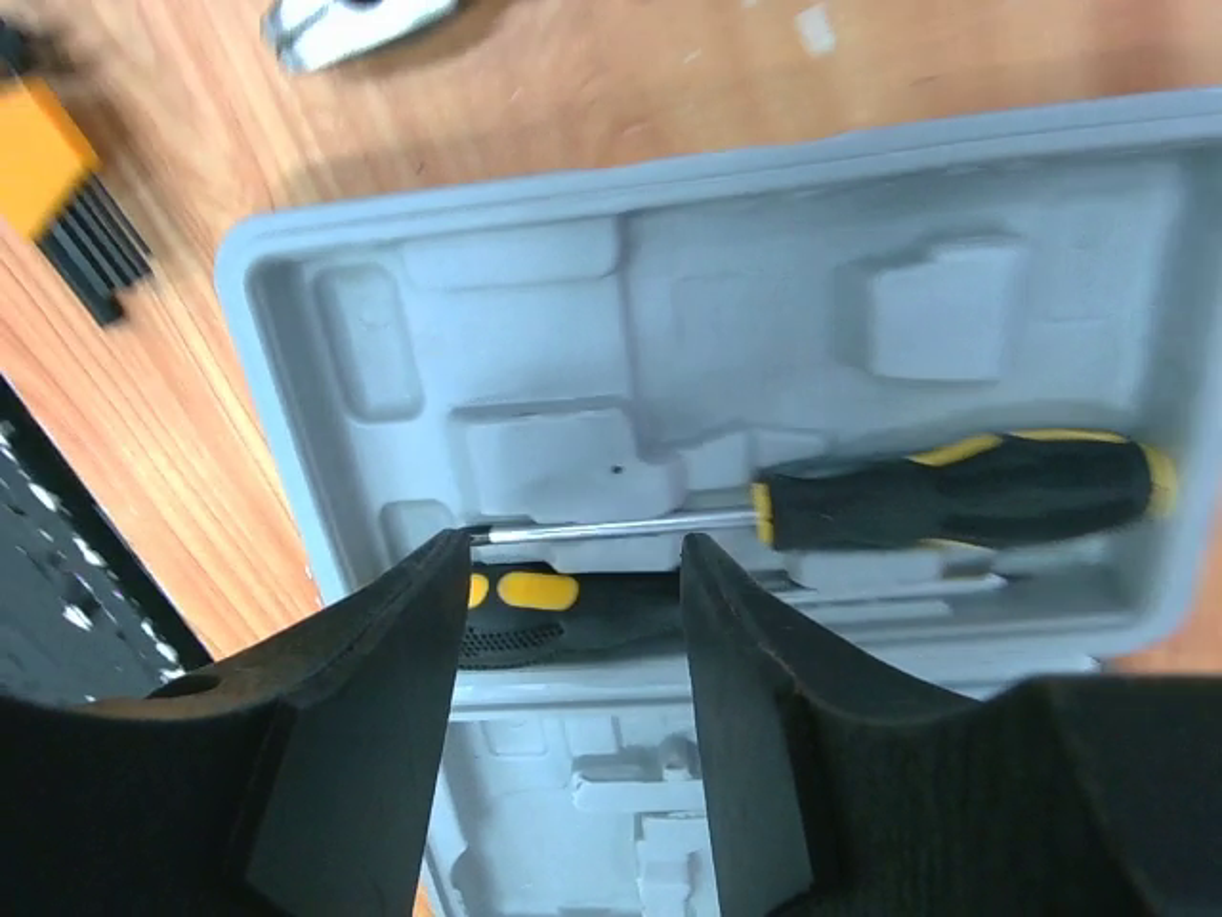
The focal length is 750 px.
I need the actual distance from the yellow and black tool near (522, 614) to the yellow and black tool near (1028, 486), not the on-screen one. 11.4 cm
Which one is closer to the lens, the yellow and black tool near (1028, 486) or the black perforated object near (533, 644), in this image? The yellow and black tool
